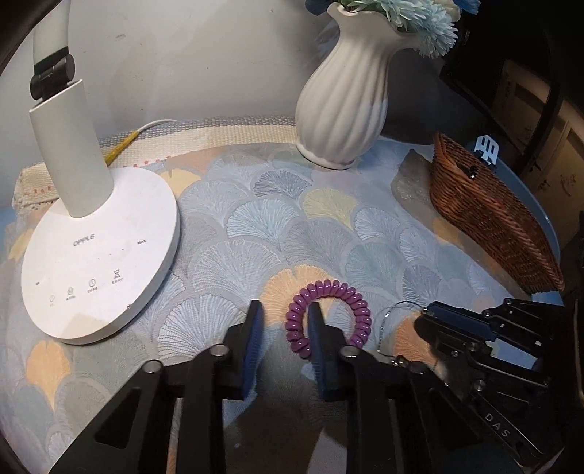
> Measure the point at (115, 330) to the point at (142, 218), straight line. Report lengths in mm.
It's about 79 mm.
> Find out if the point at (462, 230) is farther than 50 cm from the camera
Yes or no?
No
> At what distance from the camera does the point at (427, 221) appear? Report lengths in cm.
It's 21.2 cm away.
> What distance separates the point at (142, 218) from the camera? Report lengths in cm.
I'd say 13.4 cm.
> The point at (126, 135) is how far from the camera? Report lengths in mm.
Somewhere near 179 mm.
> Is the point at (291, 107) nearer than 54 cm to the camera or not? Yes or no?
Yes
